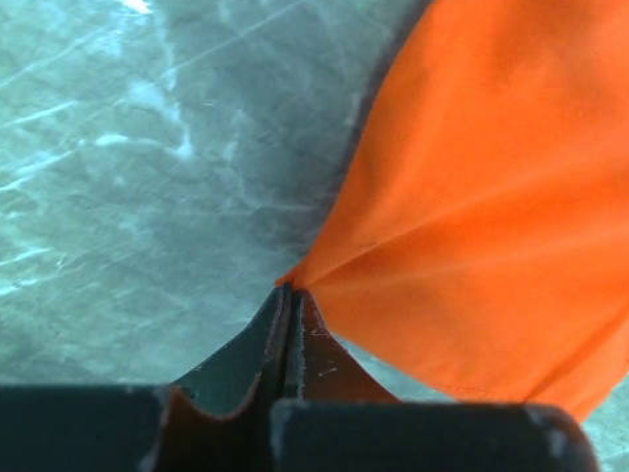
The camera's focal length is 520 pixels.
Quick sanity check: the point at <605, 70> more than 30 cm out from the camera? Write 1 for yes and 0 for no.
0

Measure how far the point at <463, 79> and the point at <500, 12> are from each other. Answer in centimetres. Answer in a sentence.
Measured point to point, the point at <463, 79> and the point at <500, 12> are 1.8 cm apart.

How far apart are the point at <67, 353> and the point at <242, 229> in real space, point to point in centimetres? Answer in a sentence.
As the crow flies, the point at <67, 353> to the point at <242, 229> is 7.9 cm.

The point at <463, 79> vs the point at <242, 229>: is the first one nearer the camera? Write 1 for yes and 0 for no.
1

